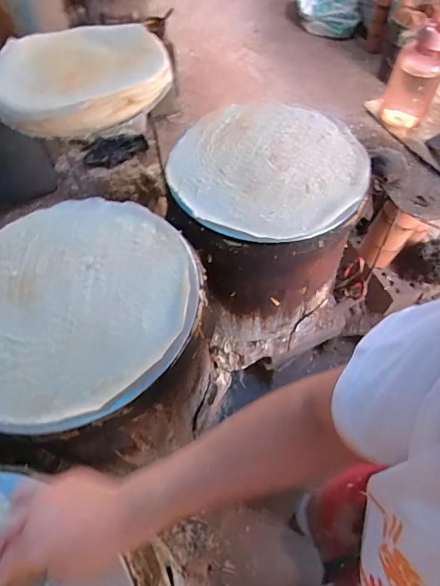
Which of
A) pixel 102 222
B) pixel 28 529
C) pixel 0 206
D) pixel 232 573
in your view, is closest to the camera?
pixel 28 529

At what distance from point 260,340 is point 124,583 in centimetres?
64.5

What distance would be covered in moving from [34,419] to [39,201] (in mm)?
1714

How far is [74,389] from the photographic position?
1.769 feet

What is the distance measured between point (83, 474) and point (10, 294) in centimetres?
33.4

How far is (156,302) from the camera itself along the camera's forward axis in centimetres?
59.9

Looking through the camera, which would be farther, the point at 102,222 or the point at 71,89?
the point at 71,89

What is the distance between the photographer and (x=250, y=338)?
1.032m

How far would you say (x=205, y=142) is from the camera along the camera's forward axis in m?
0.836

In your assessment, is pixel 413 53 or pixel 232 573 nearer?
pixel 413 53

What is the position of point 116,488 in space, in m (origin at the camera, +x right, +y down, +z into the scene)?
(-0.090, 0.171, 0.383)

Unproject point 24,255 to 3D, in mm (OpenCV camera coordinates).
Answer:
(-305, -60, 665)

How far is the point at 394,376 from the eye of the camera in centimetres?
26.3

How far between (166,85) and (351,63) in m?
1.967

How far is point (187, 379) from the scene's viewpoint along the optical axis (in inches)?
27.37

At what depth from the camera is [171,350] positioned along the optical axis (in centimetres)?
55.7

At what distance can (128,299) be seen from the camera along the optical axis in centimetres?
60.4

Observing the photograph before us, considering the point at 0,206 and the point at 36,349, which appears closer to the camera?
the point at 36,349

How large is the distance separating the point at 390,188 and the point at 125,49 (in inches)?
26.75

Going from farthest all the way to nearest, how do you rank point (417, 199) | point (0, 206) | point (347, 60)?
point (347, 60), point (0, 206), point (417, 199)

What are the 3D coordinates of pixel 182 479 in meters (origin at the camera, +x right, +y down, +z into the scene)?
(-0.031, 0.156, 0.366)

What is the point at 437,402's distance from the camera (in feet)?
0.705

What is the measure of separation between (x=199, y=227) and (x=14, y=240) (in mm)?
300
